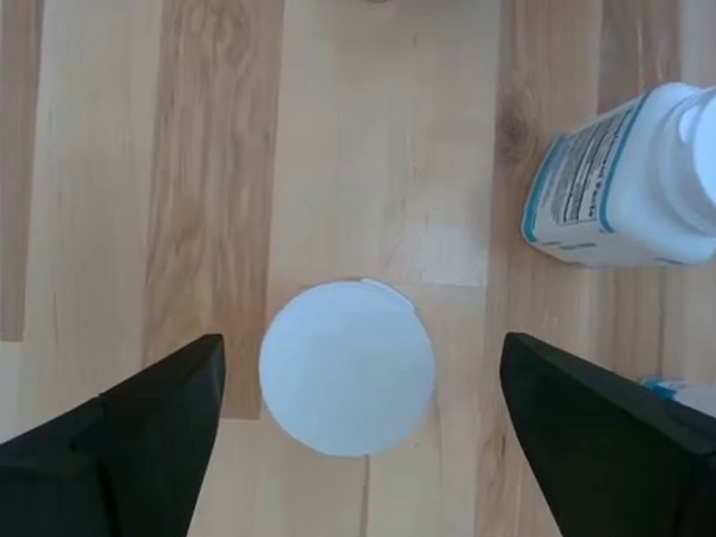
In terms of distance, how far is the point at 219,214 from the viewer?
7.53 inches

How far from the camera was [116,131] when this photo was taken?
0.186m

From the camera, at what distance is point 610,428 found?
0.245ft

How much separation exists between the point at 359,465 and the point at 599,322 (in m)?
0.113

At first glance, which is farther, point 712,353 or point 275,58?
point 712,353

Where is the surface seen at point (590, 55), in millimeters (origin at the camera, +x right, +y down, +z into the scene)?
(95, -88, 216)

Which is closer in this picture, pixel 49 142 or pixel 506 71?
pixel 49 142

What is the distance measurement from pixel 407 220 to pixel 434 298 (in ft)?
0.107

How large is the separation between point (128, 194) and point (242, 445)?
0.105 m

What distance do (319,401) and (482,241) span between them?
110mm

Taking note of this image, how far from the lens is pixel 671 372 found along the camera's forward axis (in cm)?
21.9

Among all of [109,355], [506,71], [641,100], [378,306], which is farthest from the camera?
[506,71]

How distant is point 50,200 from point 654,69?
248 millimetres

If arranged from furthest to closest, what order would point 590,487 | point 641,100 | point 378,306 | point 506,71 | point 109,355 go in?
point 506,71
point 109,355
point 641,100
point 378,306
point 590,487

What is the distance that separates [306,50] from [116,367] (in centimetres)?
14.2

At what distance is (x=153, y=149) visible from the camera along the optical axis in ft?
0.616

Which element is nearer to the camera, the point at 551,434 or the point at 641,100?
the point at 551,434

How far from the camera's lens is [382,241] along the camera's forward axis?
20.1 centimetres

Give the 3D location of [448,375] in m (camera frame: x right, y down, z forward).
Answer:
(0.035, 0.042, 0.204)

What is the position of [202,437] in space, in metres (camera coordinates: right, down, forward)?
(-0.028, 0.030, 0.089)

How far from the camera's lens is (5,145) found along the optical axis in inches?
7.06

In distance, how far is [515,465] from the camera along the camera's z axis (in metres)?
0.208

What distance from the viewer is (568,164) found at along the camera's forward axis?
189mm
